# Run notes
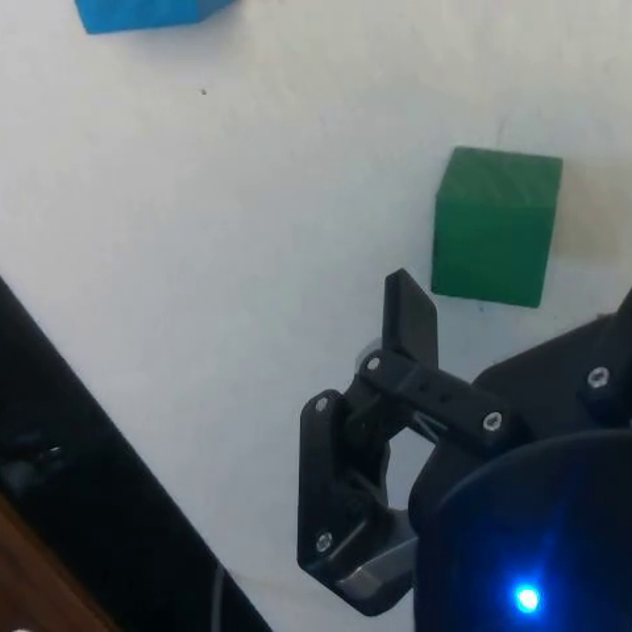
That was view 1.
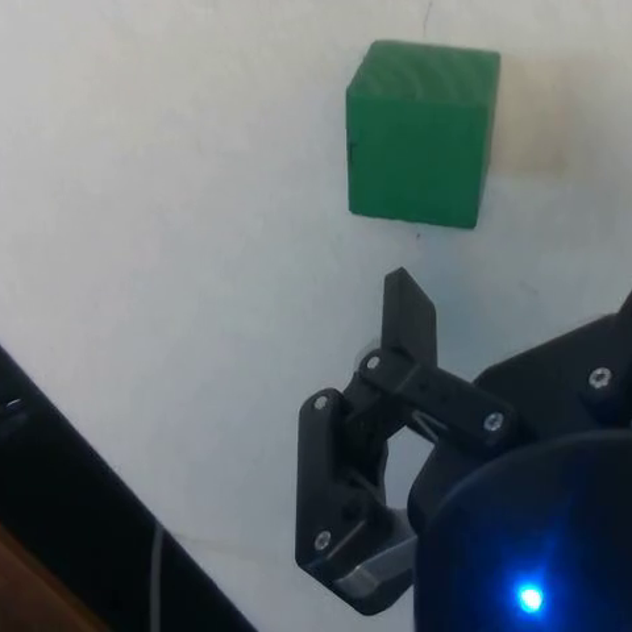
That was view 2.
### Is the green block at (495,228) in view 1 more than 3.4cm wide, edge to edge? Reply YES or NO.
YES

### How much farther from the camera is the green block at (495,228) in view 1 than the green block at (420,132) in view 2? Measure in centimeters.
5.1

